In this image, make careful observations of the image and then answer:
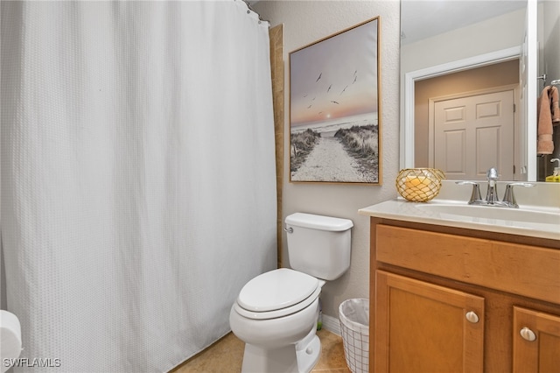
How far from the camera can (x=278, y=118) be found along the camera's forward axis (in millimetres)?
1857

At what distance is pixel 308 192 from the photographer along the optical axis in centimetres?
171

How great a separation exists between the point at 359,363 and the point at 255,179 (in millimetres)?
1155

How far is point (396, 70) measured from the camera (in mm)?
1349

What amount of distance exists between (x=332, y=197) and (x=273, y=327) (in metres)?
0.82

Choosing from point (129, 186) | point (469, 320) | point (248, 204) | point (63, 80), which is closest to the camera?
point (469, 320)

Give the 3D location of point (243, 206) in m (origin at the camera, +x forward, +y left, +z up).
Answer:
(1.64, 0.23, -0.13)

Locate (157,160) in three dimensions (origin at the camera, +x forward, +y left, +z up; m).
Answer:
(1.23, 0.58, 0.12)

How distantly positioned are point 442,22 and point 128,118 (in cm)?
155

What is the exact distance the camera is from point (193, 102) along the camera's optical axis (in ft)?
4.42

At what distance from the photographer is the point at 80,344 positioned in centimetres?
99

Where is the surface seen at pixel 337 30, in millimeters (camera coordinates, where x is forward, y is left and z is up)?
(1542, -344, 938)

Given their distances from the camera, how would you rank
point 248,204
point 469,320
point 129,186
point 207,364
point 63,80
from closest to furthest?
point 469,320 < point 63,80 < point 129,186 < point 207,364 < point 248,204

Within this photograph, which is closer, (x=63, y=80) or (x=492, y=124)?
(x=63, y=80)

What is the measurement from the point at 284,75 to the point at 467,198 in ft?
4.38

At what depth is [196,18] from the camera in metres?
1.37

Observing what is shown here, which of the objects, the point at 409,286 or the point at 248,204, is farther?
the point at 248,204

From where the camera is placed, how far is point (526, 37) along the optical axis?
42.8 inches

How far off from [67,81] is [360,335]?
1.61m

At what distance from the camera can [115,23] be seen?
1.09 m

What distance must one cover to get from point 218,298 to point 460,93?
5.42 ft

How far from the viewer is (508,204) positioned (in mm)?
1053

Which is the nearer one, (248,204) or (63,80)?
(63,80)
